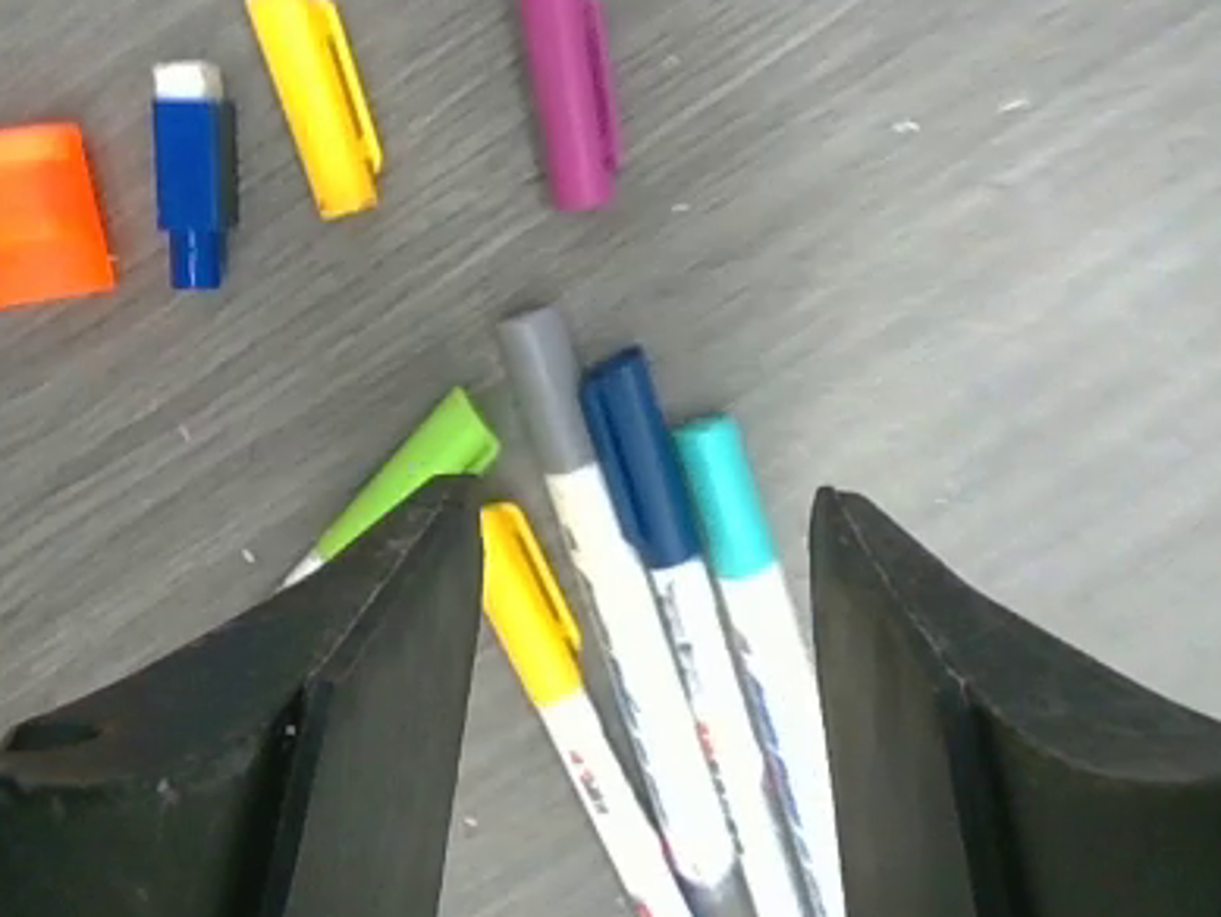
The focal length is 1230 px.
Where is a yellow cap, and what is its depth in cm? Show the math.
Location: (299, 29)
Opposite edges: (284, 108), (358, 83)
Apparent size = √((358 − 284)² + (108 − 83)²) = 78 px
True size ≈ 1.4 cm
Distance from the camera = focal length × true size / apparent size = 1230 × 1.4 / 78 = 22.1 cm
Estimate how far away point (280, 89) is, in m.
0.221
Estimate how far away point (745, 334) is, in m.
0.238
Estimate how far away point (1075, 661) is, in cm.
9.1
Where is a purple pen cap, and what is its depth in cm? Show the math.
Location: (557, 14)
Opposite edges: (533, 97), (611, 85)
Apparent size = √((611 − 533)² + (97 − 85)²) = 79 px
True size ≈ 1.4 cm
Distance from the camera = focal length × true size / apparent size = 1230 × 1.4 / 79 = 21.8 cm
